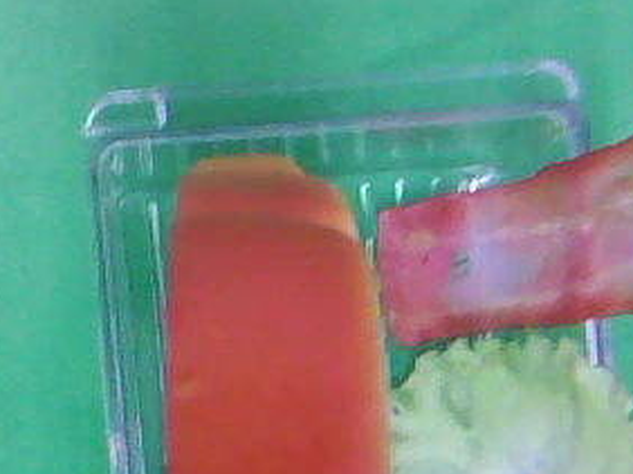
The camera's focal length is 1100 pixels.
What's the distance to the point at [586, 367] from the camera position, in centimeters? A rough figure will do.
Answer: 29
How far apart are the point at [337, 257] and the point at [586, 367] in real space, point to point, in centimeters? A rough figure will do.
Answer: 21
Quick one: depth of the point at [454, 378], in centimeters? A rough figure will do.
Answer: 32
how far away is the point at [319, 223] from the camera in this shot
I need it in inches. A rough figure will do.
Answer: 4
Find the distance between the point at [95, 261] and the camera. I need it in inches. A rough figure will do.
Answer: 13
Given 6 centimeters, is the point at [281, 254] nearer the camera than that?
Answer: No.
